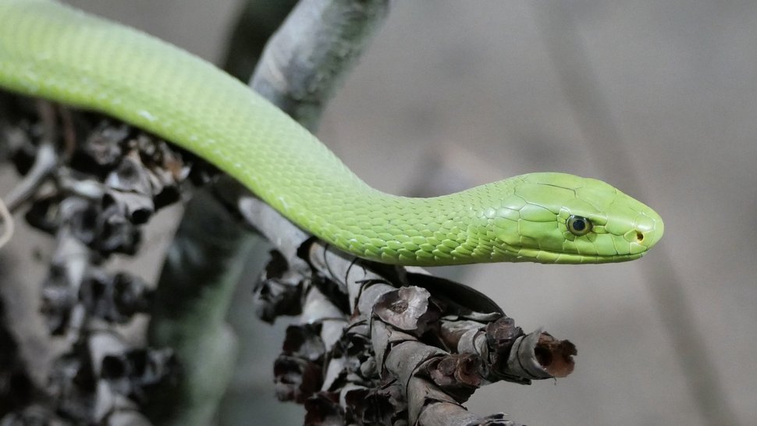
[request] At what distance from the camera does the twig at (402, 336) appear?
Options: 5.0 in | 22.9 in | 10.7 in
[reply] 10.7 in
